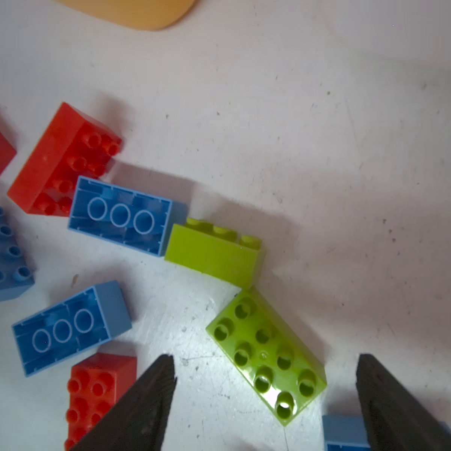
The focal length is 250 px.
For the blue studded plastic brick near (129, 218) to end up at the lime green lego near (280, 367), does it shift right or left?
Right.
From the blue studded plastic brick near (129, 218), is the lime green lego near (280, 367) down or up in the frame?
Down.
